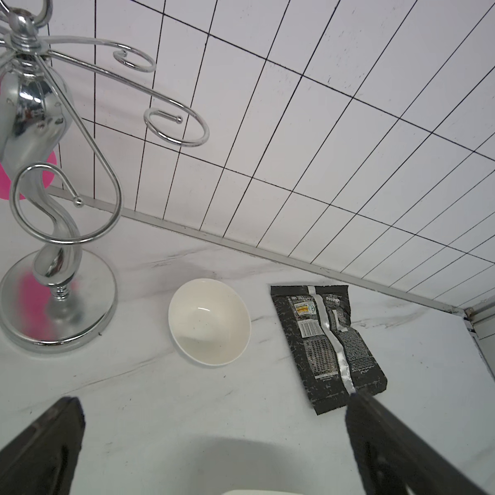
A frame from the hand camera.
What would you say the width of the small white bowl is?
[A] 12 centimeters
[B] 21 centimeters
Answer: A
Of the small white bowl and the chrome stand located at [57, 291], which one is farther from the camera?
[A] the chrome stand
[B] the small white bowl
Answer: B
